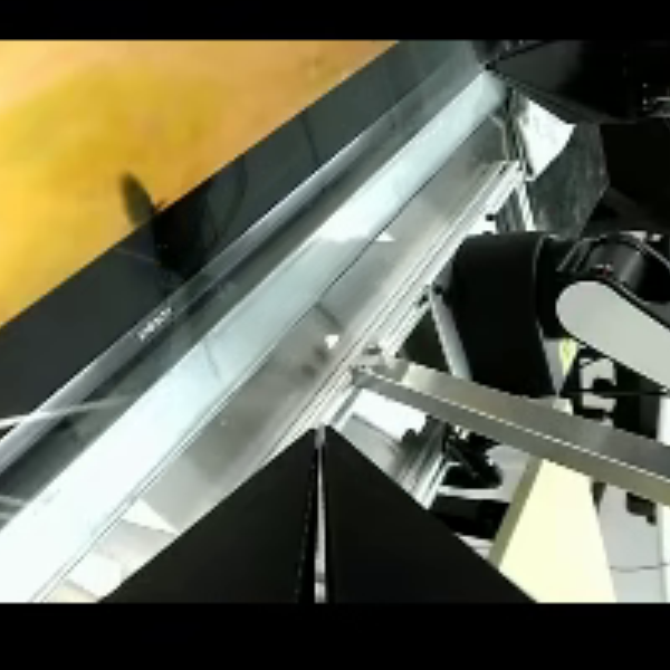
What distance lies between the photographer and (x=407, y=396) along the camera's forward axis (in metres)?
0.514

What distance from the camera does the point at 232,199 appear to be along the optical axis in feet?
1.559

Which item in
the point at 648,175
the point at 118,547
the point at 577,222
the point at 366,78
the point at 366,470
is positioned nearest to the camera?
the point at 366,470

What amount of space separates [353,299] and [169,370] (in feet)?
0.623

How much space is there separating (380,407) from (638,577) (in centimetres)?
107.0

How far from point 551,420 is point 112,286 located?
244 mm

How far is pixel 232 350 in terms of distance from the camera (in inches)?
18.53

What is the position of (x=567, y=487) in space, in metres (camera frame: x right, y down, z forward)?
(0.245, 0.161, 0.854)

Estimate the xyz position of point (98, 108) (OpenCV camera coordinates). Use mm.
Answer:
(-115, -110, 389)

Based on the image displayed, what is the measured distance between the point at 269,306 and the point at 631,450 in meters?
0.224

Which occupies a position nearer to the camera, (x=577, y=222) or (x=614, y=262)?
(x=614, y=262)

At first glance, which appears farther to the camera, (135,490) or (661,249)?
(661,249)

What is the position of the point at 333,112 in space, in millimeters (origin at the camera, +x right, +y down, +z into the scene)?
(-1, -157, 565)

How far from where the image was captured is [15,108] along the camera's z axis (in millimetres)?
350

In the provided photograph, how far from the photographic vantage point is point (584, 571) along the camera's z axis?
0.903m

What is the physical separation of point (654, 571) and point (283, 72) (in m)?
1.262

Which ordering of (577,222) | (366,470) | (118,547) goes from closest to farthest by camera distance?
(366,470) → (118,547) → (577,222)

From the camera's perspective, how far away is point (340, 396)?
540mm

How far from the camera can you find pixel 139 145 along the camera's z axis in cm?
41.1

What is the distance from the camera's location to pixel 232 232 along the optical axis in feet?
1.559

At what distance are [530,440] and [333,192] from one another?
22.7 cm

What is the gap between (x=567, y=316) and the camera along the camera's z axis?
0.624 m

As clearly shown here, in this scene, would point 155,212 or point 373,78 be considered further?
point 373,78
